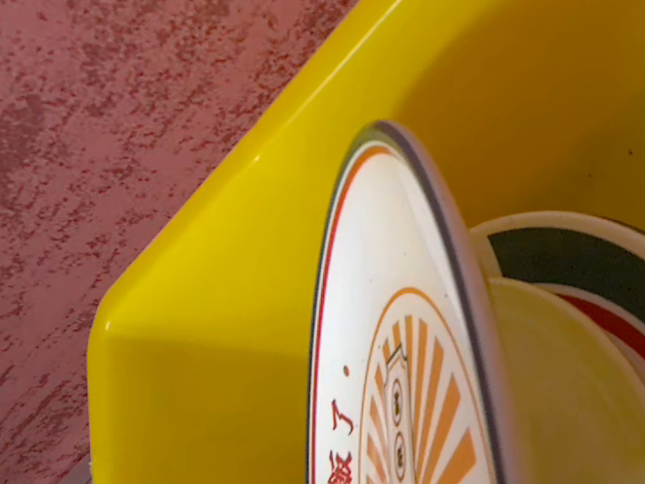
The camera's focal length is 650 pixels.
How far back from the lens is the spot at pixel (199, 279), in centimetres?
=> 24.6
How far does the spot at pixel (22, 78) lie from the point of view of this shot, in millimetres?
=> 287
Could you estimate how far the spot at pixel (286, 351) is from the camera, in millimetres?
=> 290
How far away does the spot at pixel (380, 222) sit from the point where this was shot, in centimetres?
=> 16.8
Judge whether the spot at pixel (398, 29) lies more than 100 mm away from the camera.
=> Yes.
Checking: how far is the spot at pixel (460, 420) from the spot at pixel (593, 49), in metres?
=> 0.116
